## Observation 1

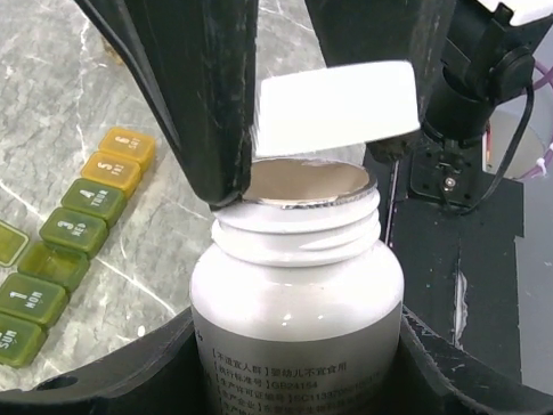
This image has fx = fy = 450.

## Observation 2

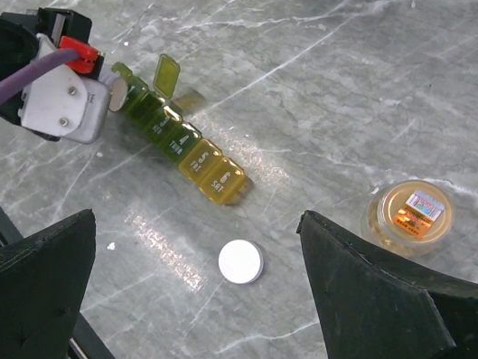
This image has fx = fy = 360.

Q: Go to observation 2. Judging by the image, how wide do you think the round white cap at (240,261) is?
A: 1.6 inches
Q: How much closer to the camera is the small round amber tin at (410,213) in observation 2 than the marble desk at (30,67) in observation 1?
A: 8.7 inches
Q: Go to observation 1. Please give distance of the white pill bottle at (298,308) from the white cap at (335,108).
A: 1.5 inches
